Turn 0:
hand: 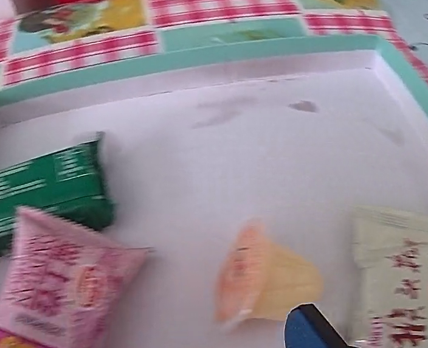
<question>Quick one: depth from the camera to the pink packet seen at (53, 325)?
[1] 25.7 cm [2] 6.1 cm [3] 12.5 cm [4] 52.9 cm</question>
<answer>[3] 12.5 cm</answer>
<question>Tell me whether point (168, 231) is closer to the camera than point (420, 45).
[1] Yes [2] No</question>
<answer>[1] Yes</answer>
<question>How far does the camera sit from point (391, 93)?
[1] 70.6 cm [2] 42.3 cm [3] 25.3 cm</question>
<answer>[3] 25.3 cm</answer>
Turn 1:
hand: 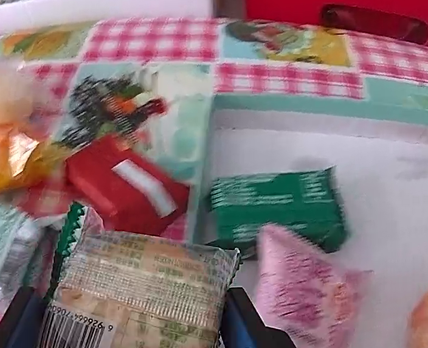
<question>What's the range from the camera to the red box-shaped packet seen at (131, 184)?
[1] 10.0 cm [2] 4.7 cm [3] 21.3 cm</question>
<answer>[3] 21.3 cm</answer>
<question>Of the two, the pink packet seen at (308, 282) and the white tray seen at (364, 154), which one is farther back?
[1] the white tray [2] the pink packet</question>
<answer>[1] the white tray</answer>
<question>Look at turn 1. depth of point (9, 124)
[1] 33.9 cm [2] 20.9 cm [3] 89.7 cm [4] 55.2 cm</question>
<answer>[2] 20.9 cm</answer>
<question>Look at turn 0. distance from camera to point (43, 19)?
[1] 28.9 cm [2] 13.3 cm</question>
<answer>[1] 28.9 cm</answer>
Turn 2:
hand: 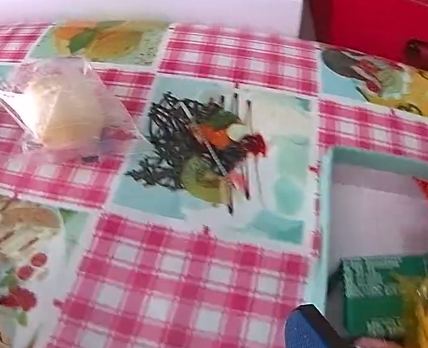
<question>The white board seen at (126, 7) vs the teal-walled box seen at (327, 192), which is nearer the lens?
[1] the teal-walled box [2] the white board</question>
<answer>[1] the teal-walled box</answer>
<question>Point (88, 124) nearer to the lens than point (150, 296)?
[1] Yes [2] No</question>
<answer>[2] No</answer>
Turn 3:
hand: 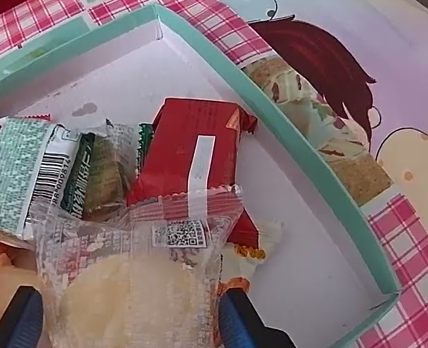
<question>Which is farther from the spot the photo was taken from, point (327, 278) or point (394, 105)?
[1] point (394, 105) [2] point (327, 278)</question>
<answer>[1] point (394, 105)</answer>
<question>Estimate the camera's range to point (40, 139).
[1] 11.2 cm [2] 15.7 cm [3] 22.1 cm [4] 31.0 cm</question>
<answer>[2] 15.7 cm</answer>
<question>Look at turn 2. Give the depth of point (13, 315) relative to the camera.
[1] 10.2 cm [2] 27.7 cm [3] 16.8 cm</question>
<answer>[3] 16.8 cm</answer>
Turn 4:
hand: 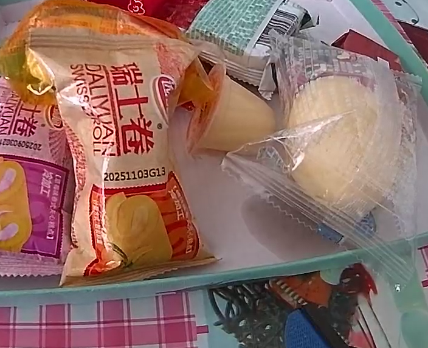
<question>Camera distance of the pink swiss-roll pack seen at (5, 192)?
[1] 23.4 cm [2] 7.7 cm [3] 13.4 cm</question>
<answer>[3] 13.4 cm</answer>
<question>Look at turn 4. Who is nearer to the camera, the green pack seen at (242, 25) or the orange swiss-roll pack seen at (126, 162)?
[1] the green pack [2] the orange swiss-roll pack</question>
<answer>[2] the orange swiss-roll pack</answer>
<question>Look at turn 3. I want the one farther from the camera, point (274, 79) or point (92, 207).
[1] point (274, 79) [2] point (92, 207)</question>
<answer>[1] point (274, 79)</answer>
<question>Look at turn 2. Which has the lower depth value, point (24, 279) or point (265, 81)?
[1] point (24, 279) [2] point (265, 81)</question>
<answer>[1] point (24, 279)</answer>
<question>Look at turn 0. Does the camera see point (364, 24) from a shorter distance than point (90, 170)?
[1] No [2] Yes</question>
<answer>[1] No</answer>
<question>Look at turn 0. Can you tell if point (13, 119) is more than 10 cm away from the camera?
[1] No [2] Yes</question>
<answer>[2] Yes</answer>
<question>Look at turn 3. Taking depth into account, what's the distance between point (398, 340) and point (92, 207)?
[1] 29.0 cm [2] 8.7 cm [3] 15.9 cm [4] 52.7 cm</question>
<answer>[3] 15.9 cm</answer>
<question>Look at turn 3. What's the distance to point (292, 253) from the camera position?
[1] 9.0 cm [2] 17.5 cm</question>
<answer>[2] 17.5 cm</answer>
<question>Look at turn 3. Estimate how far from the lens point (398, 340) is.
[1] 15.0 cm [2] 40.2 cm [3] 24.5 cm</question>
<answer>[1] 15.0 cm</answer>
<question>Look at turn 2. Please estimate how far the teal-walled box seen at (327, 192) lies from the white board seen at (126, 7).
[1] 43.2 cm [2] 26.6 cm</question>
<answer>[2] 26.6 cm</answer>
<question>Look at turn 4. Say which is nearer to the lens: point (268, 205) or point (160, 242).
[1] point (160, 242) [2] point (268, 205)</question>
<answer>[1] point (160, 242)</answer>
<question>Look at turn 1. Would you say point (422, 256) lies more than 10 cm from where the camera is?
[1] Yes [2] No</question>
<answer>[1] Yes</answer>
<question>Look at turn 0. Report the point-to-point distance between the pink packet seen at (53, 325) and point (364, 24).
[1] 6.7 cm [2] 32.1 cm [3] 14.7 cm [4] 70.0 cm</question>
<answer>[2] 32.1 cm</answer>
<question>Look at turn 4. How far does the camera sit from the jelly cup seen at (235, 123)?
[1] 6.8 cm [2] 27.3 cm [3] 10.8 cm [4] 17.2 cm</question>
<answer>[4] 17.2 cm</answer>
